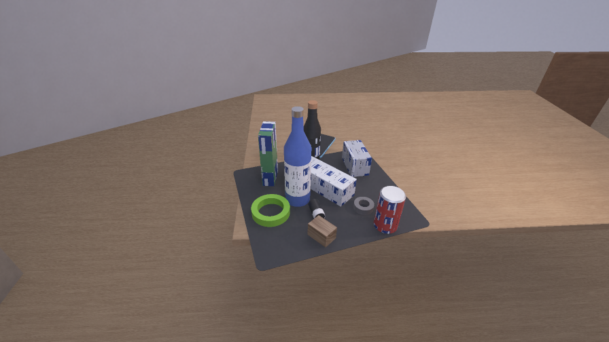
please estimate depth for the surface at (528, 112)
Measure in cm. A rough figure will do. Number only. 146
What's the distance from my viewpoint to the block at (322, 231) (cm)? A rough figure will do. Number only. 80
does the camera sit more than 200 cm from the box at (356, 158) No.
